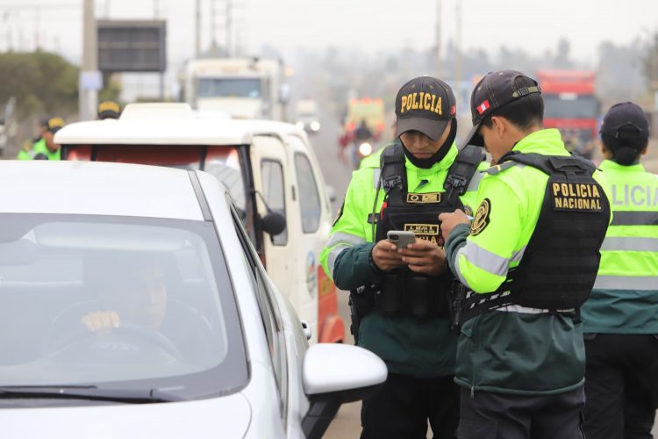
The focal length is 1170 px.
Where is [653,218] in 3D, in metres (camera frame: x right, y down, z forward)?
(1.40, -0.01, 5.04)

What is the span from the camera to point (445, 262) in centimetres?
399

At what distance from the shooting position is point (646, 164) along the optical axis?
44.8m

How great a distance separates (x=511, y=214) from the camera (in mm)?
3535

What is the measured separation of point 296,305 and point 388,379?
115 inches

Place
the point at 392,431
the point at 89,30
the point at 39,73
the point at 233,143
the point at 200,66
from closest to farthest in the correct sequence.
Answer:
the point at 392,431 < the point at 233,143 < the point at 89,30 < the point at 200,66 < the point at 39,73

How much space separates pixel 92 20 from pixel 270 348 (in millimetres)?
19622

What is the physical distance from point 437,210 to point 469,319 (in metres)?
0.57

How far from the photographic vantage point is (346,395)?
3.23 m

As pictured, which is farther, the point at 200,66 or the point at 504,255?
the point at 200,66

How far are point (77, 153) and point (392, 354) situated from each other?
125 inches

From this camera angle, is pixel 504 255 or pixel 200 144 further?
pixel 200 144

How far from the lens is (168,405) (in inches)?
114

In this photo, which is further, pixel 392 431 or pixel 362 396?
pixel 392 431

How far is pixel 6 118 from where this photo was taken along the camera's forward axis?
42.5 meters

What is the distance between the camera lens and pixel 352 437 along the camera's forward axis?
6703mm

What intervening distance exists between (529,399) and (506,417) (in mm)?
92

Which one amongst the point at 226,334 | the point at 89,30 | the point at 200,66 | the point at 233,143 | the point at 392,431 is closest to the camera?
the point at 226,334

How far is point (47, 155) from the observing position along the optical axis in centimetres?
1116

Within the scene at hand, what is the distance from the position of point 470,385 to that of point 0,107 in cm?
4669

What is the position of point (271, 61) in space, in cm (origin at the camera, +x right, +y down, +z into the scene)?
(-146, -401, 2980)

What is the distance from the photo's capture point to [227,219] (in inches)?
144

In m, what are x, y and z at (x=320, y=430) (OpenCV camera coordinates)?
(-0.02, 0.61, 3.39)
